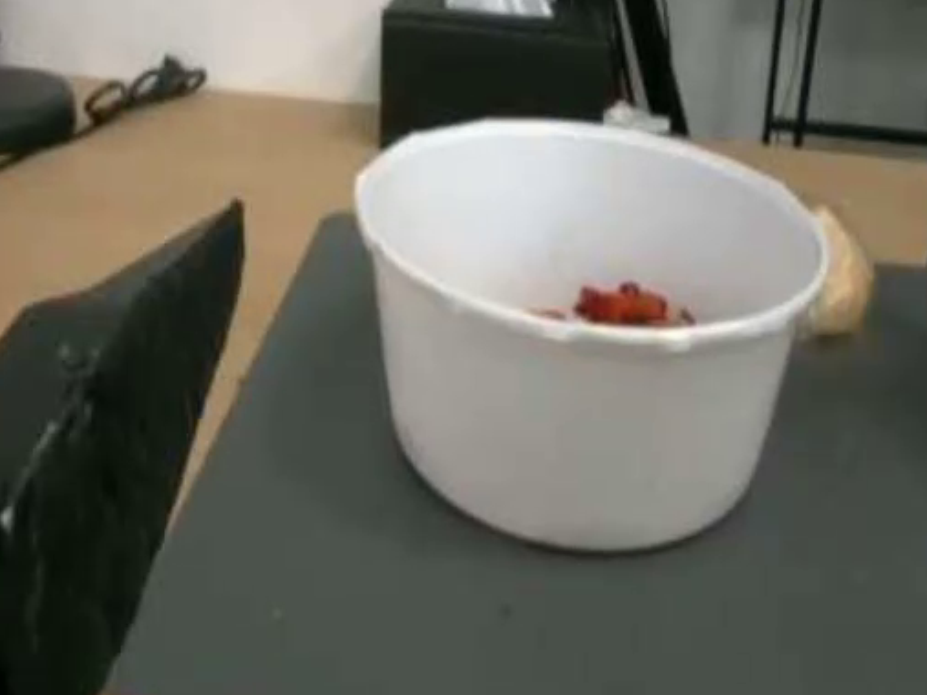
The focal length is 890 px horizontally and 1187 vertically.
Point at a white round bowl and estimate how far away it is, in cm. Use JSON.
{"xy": [573, 434], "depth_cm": 35.7}
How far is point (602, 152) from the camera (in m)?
0.537
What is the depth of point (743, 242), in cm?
48.7
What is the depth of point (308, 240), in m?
0.634
